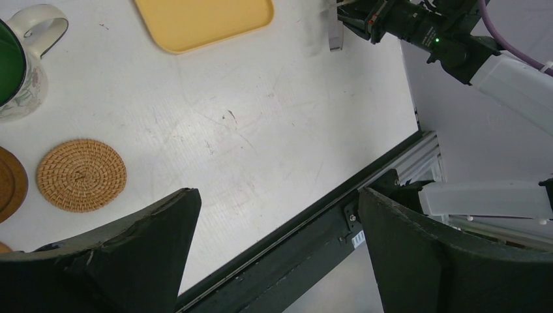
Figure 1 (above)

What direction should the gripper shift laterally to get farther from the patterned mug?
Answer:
Right.
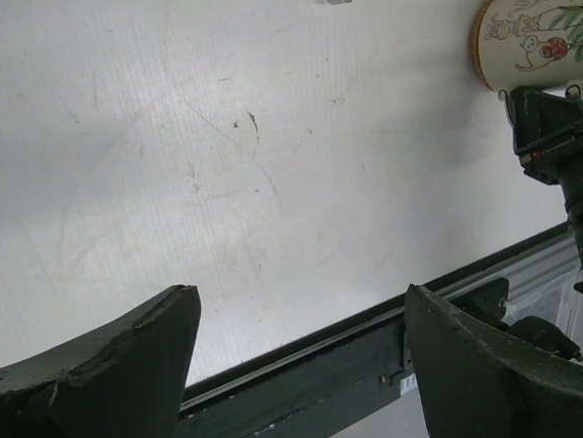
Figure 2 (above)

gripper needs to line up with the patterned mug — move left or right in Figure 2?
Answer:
Right.
